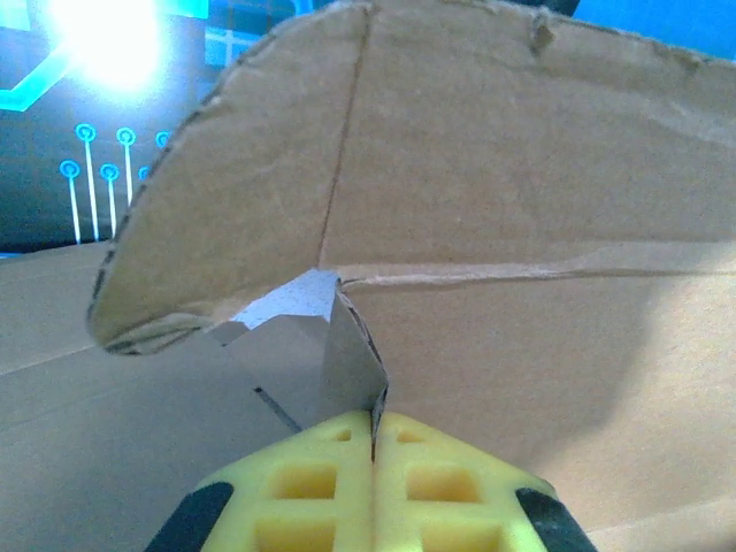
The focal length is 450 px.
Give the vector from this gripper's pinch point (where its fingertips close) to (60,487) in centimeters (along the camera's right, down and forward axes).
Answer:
(-16.3, 7.7, 14.0)

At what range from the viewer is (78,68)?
42.3 cm

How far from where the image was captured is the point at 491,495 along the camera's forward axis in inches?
2.41

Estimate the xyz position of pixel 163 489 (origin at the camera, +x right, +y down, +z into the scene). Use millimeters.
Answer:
(-112, 117, 243)

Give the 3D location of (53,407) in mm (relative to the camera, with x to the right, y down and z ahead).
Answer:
(-194, 82, 273)

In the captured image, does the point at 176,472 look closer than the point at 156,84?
Yes

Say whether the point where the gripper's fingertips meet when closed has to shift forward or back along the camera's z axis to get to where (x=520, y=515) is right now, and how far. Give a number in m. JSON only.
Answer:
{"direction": "back", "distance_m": 0.036}

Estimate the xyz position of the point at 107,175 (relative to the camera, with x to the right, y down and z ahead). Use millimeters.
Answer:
(-276, -106, 470)

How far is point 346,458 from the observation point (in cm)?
7.1

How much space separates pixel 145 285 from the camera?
7.7 centimetres

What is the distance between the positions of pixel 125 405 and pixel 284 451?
26.0 cm

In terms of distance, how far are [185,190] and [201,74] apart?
446 mm

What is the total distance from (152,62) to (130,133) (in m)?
0.075

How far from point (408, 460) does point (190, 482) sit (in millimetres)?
225

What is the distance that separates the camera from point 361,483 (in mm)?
64

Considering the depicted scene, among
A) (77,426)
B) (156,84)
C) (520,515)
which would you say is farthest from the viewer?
(156,84)

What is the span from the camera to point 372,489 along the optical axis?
0.063m

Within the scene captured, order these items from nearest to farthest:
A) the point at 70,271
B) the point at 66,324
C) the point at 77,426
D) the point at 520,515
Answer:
the point at 520,515
the point at 77,426
the point at 66,324
the point at 70,271

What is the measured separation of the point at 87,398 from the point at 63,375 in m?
0.030

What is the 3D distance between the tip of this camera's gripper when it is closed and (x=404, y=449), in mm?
21

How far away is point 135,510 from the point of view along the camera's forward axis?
23.0 cm

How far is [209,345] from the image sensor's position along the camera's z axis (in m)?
0.347

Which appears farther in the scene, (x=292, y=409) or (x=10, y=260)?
(x=10, y=260)

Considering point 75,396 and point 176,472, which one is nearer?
point 176,472

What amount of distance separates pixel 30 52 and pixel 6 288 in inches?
8.65

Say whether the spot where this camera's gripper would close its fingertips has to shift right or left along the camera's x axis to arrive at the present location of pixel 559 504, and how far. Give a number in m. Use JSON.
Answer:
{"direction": "right", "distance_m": 0.024}

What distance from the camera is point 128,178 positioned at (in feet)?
1.565
